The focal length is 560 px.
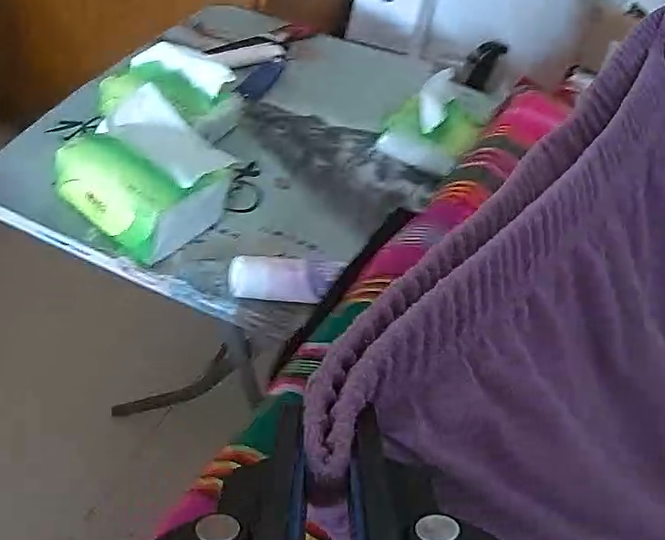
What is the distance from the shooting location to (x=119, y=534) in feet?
2.57

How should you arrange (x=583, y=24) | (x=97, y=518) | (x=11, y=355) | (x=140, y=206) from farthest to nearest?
(x=583, y=24) → (x=11, y=355) → (x=97, y=518) → (x=140, y=206)

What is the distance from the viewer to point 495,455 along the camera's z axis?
16.4cm

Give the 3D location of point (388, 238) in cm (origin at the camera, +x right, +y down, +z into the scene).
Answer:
(5.4, -3.0, 54.0)

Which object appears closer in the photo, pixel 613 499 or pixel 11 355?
pixel 613 499

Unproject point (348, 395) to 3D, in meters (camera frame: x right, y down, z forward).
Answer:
(0.003, 0.028, 0.123)

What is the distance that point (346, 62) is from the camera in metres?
0.82

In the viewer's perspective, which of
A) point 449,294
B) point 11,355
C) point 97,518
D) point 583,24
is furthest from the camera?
point 583,24

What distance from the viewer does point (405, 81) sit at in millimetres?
818

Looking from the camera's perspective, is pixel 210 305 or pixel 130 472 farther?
pixel 130 472

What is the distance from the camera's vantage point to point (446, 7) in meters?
1.28

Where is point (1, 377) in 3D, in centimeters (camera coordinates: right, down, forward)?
(-61.9, 20.0, 90.5)

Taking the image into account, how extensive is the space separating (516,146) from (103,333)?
85.1 cm

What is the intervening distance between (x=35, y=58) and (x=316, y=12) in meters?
0.69

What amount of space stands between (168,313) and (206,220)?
0.66 metres

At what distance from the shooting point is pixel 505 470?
16.6 centimetres

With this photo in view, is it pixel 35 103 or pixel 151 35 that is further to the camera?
pixel 35 103

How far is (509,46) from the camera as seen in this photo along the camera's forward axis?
1.27 meters

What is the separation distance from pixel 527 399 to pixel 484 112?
65.9cm

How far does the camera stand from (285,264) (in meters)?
0.46

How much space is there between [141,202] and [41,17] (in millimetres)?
979

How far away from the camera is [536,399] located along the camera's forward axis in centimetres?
17.4

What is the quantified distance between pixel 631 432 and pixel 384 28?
3.949ft
